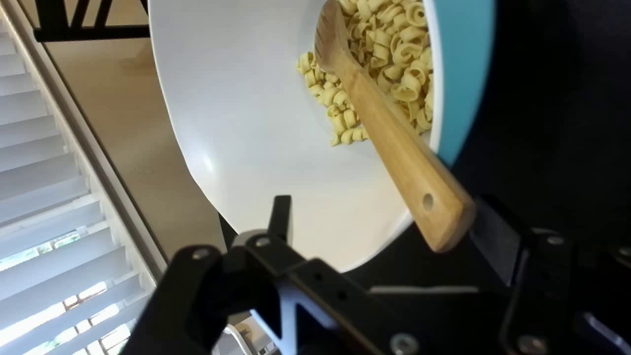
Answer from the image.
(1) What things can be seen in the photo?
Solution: bowl, pasta, wooden spoon, black gripper, white slatted blinds or shutters
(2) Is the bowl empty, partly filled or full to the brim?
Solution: The bowl is partly filled, with much of its inside left bare.
(3) How much more distant than point column 422, row 307 is point column 455, row 35?
Solution: That's about 5.5 cm.
(4) Range to the cooking stick near column 389, row 133?
Solution: Roughly 18.3 cm.
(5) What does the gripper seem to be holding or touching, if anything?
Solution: the wooden spoon's handle, it seems
